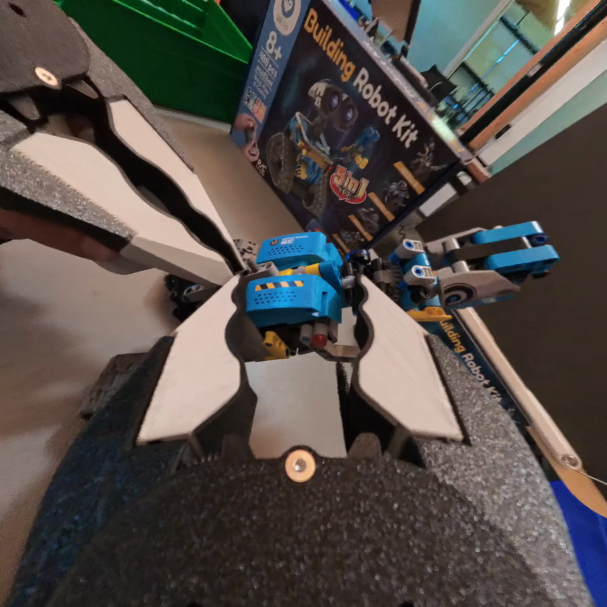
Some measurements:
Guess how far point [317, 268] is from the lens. about 0.147 m
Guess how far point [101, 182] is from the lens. about 0.101 m
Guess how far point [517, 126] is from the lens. about 2.590 m
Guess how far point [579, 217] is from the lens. about 0.266 m
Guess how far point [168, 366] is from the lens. about 0.079 m
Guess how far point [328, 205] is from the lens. about 0.391 m
